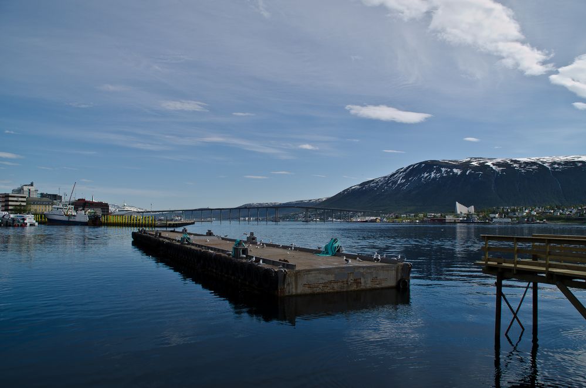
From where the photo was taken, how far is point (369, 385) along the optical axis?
1512 cm

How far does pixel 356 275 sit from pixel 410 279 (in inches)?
451

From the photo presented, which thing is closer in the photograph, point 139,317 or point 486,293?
point 139,317

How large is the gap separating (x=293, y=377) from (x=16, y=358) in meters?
11.5

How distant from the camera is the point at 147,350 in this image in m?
18.5

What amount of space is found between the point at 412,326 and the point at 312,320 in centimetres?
529

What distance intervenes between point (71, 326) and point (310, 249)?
88.3 ft

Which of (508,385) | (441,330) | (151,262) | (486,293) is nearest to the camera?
(508,385)

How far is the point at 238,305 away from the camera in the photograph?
2814cm

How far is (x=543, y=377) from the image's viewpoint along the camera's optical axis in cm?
1623

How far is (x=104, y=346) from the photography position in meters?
19.0

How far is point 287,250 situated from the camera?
158 ft

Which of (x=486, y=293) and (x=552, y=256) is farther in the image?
(x=486, y=293)

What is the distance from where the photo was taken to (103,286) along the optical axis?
34562 mm

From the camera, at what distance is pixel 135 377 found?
15.7 metres

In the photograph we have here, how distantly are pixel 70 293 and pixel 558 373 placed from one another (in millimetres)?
30037

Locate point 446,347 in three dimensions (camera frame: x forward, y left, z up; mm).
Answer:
(19328, -6895, -6908)

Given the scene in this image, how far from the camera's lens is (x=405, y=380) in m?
15.7

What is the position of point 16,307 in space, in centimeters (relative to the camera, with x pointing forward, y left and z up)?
(2639, 1696, -699)

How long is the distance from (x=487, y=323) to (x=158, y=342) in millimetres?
17443

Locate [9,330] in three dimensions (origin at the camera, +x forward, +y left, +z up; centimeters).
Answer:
(2147, 1415, -683)

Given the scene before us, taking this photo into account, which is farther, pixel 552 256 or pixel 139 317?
pixel 139 317

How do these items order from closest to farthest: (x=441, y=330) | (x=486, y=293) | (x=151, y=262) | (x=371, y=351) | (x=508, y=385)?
1. (x=508, y=385)
2. (x=371, y=351)
3. (x=441, y=330)
4. (x=486, y=293)
5. (x=151, y=262)
